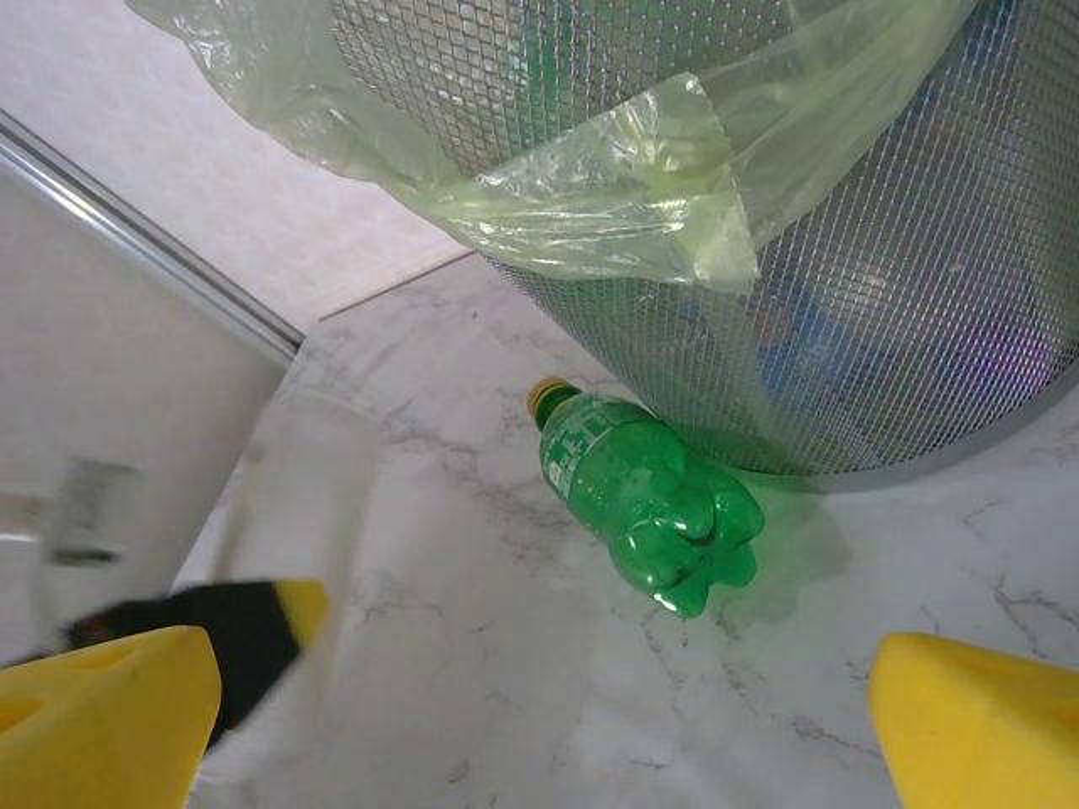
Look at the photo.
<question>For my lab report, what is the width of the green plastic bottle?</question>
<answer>about 5.8cm</answer>
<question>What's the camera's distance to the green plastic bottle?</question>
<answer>about 26.5cm</answer>
